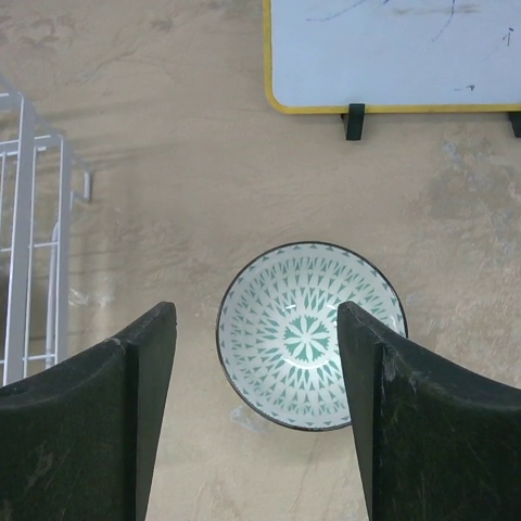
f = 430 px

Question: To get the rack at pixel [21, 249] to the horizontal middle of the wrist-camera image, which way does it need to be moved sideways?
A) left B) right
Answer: B)

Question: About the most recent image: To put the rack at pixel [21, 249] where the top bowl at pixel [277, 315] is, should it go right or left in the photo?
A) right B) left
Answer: A)

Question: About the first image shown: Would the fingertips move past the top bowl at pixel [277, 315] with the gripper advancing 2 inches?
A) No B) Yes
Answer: A)

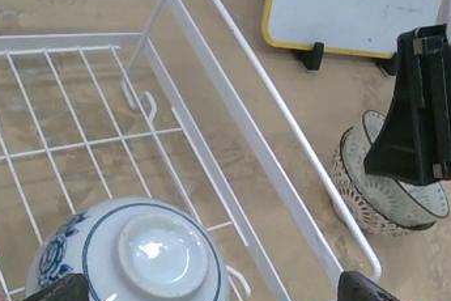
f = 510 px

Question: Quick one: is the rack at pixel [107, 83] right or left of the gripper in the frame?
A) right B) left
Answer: B)

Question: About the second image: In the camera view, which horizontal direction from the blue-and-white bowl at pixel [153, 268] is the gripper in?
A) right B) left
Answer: A)

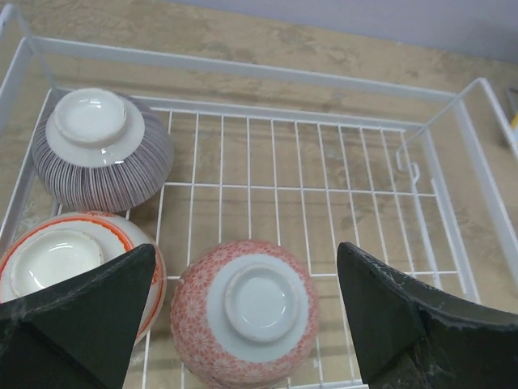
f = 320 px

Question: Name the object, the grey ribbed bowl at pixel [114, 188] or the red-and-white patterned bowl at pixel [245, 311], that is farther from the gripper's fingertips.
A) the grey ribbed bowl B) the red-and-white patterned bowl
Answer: A)

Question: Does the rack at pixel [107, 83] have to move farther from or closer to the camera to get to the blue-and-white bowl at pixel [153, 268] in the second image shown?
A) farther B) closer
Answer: B)

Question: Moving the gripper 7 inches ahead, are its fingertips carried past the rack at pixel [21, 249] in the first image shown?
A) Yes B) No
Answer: A)

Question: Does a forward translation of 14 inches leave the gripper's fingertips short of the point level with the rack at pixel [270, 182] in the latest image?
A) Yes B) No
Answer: B)

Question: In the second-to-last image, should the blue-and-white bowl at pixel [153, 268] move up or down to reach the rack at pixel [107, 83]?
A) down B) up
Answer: B)

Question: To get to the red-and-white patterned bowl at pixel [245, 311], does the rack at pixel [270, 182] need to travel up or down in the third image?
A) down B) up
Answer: A)

